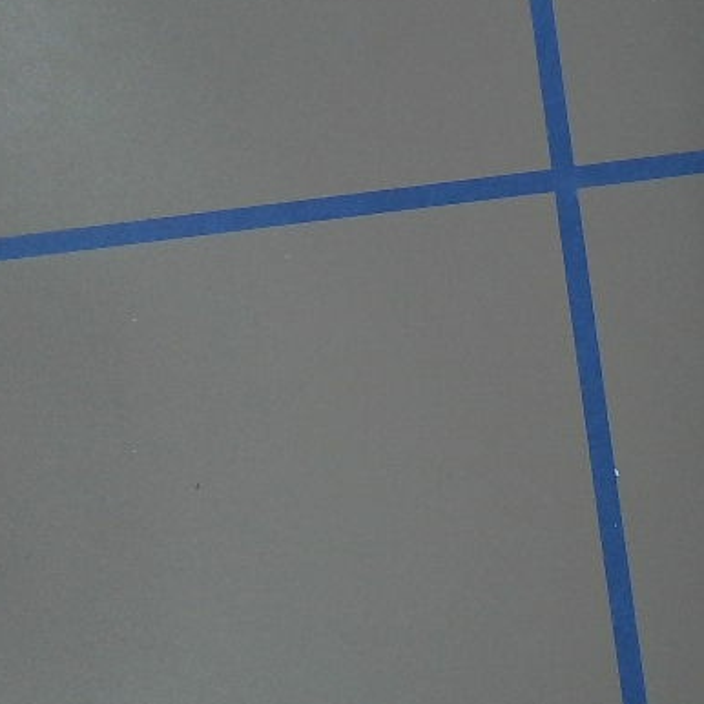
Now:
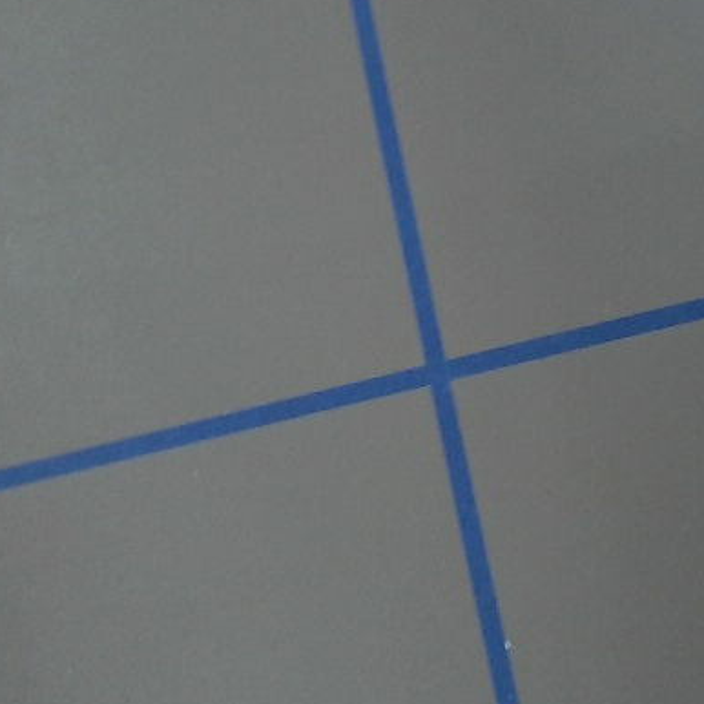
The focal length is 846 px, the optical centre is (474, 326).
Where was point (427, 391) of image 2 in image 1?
[550, 197]
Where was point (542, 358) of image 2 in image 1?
[680, 175]
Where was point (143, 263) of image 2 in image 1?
[249, 22]
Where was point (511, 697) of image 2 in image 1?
[608, 527]
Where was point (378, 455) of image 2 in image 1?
[490, 259]
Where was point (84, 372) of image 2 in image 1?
[175, 135]
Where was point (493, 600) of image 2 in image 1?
[599, 425]
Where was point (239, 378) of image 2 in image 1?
[346, 160]
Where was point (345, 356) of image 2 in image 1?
[465, 149]
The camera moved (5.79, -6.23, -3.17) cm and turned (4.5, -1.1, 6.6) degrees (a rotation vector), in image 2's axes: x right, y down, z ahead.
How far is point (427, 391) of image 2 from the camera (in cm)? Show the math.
Same point in image 1: (550, 197)
Lens distortion: small
Corrected for the turn = (550, 197) rotated by (-4.5, 1.1, -6.6) degrees = (554, 255)
Parallax in y = 255 − 391 = -136 px
Pixels from centre = 255 − 326 = -71 px
Depth = (focal length × move down − pixels from centre × move ahead) / parallax = (846 × (-6.23) − (-71) × (-3.17)) / (-136) = (-5270.58 − 225.07) / (-136) = -5495.65 / (-136) = 40.4 cm
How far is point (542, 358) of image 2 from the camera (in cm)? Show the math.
Same point in image 1: (680, 175)
Lens distortion: small
Corrected for the turn = (680, 175) rotated by (-4.5, 1.1, -6.6) degrees = (680, 219)
Parallax in y = 219 − 358 = -139 px
Pixels from centre = 219 − 326 = -107 px
Depth = (focal length × move down − pixels from centre × move ahead) / parallax = (846 × (-6.23) − (-107) × (-3.17)) / (-139) = (-5270.58 − 339.19) / (-139) = -5609.77 / (-139) = 40.4 cm
